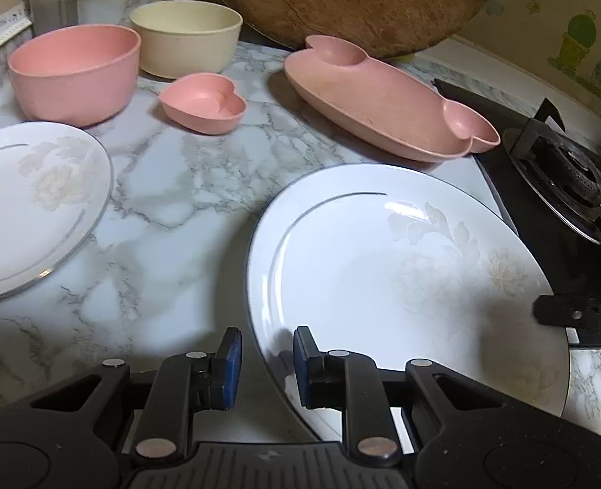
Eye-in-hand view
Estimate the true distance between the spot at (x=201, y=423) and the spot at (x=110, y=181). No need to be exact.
~0.15 m
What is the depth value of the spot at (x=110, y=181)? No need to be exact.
The camera is 0.21 m from the spot at (x=110, y=181).
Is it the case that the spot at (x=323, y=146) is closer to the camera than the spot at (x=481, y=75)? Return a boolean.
True
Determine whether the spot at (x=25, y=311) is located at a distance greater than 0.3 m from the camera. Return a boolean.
False
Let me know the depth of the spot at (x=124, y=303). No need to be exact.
Approximately 0.18 m.
